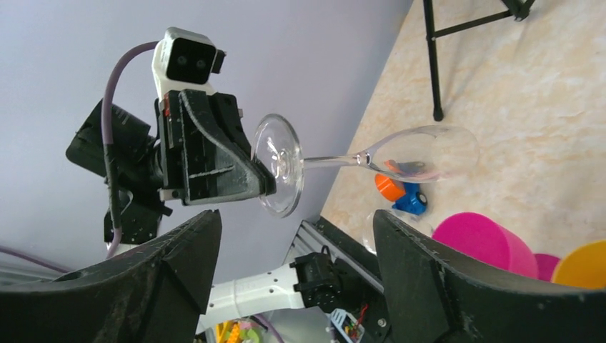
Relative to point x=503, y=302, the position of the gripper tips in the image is higher.
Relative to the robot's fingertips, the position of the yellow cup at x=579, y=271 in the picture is lower.
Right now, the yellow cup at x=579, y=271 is 8.8 in from the gripper tips.
